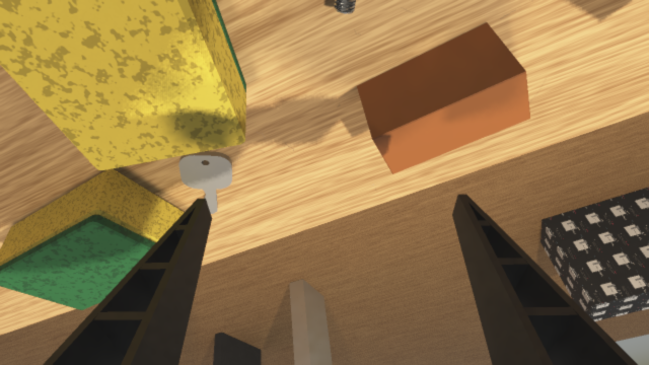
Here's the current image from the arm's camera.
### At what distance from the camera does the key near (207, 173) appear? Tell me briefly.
About 20.6 cm.

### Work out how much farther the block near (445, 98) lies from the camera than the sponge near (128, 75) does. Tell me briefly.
About 2.9 cm.

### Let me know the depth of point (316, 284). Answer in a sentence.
It's about 187.9 cm away.

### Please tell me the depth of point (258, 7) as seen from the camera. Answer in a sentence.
Point (258, 7) sits about 14.5 cm away.

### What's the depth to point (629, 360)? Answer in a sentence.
The camera is 7.3 cm from point (629, 360).

